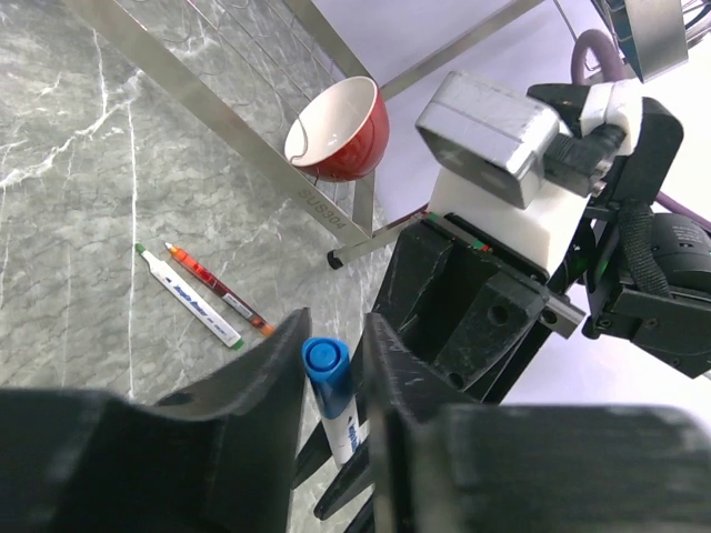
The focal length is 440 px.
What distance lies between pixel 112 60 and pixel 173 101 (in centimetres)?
5.6

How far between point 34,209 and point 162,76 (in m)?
0.13

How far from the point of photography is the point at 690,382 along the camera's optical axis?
1.847 feet

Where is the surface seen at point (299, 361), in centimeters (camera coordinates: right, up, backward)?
(-1.5, -2.5, -12.0)

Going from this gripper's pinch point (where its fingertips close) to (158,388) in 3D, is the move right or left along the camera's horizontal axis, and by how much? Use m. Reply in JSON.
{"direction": "left", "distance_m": 0.128}

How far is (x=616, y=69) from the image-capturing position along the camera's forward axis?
16.3 cm

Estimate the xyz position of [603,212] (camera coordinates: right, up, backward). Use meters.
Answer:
(0.124, 0.028, -0.214)

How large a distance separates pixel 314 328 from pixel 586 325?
27.0cm

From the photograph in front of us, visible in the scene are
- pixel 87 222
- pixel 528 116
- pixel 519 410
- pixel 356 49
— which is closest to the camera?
pixel 519 410

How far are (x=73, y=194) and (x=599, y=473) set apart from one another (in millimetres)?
341

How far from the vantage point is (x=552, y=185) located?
6.02 inches

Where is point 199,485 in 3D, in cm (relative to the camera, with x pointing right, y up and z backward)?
(-2.0, -2.7, -5.5)

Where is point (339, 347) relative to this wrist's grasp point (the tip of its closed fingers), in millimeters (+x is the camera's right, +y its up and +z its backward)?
(2, -2, 36)

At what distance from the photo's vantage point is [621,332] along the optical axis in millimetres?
226

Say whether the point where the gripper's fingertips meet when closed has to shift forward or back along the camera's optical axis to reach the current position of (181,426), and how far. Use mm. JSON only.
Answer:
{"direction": "back", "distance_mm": 107}

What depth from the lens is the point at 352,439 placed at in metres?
0.16

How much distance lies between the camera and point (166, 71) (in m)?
0.32

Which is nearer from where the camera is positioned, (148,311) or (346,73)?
(148,311)

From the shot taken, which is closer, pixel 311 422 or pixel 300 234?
pixel 311 422

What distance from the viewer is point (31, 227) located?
0.869ft

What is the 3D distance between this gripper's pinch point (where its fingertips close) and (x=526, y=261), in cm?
7.9

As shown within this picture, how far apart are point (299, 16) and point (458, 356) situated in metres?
0.53

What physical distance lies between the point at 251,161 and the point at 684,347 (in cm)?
33.5

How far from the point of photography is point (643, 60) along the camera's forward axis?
1.056ft

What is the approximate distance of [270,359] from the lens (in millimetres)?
99

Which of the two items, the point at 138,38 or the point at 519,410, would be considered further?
the point at 138,38

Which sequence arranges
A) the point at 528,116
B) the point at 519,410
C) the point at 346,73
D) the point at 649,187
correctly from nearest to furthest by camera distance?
the point at 519,410 < the point at 528,116 < the point at 649,187 < the point at 346,73
